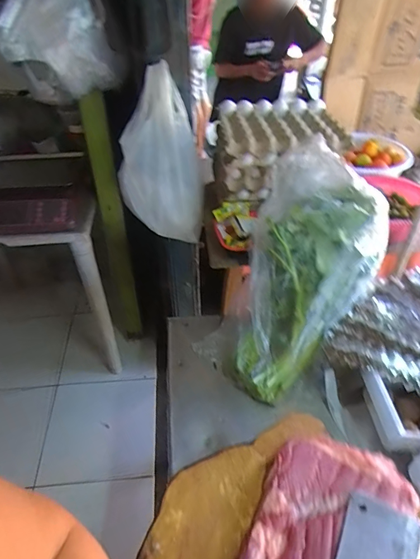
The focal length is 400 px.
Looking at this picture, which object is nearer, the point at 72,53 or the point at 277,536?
the point at 277,536

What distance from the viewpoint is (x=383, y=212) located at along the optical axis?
0.832m

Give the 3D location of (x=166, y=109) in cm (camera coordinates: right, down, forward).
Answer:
(-10.1, -39.8, 94.6)

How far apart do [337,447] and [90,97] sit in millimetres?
1019

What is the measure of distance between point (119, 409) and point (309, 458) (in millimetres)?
1122

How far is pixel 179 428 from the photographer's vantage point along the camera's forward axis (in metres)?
0.807

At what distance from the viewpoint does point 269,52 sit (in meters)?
2.052

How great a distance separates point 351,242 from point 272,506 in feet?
1.603

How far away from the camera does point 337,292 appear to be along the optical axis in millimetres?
782

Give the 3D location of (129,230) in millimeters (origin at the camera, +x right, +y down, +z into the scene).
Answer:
(-265, -162, 1339)

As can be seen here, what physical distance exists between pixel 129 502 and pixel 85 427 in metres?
0.391

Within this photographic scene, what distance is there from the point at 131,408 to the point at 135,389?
0.246 ft

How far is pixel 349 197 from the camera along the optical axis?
79.3 centimetres

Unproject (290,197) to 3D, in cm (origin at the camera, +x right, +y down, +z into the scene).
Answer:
(17.7, -18.2, 89.2)

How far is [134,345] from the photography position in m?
1.727

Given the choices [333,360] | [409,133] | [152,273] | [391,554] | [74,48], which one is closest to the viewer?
[391,554]

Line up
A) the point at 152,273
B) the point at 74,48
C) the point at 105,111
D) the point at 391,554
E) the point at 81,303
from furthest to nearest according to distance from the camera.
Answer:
the point at 81,303, the point at 152,273, the point at 105,111, the point at 74,48, the point at 391,554

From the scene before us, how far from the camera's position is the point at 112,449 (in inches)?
60.53

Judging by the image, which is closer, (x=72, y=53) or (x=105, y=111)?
(x=72, y=53)

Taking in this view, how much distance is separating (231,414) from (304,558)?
32.2 cm

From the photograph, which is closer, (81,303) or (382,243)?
(382,243)

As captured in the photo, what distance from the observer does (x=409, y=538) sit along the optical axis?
527mm

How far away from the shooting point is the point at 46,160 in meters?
1.368
